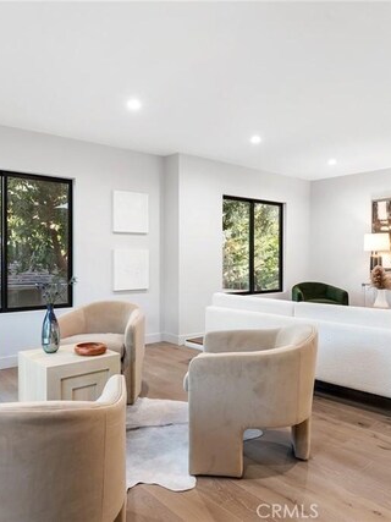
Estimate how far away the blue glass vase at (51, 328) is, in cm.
280.3
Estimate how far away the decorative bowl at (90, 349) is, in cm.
279.7
